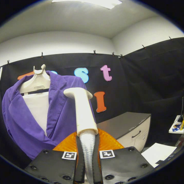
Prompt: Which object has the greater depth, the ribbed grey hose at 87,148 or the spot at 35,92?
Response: the spot at 35,92

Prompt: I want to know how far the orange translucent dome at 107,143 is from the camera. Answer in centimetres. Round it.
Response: roughly 8 centimetres

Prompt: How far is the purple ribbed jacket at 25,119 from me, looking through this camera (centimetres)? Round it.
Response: roughly 24 centimetres

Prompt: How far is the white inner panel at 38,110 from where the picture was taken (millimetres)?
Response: roughly 297 millimetres

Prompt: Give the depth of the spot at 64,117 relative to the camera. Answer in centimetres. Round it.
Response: roughly 32 centimetres

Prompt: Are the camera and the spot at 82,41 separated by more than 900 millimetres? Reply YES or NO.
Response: YES

